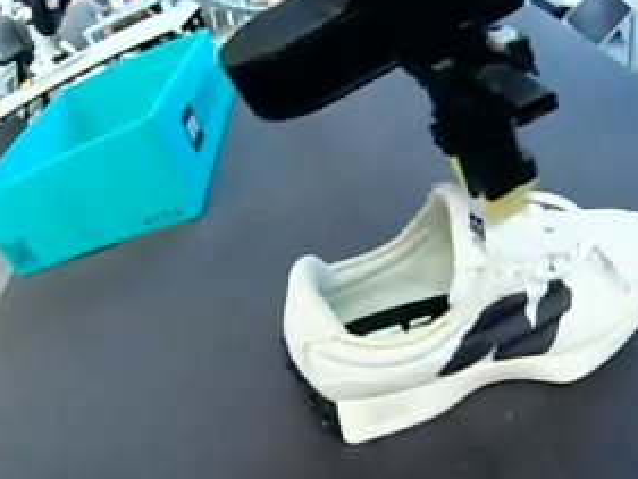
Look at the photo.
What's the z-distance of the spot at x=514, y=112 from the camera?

0.144 metres

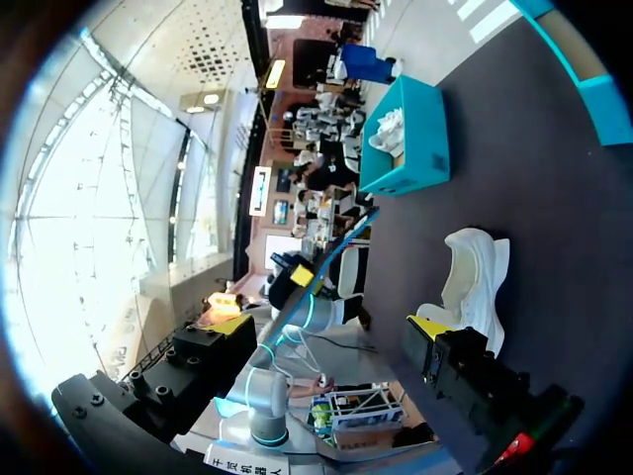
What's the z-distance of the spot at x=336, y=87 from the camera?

4.368 metres

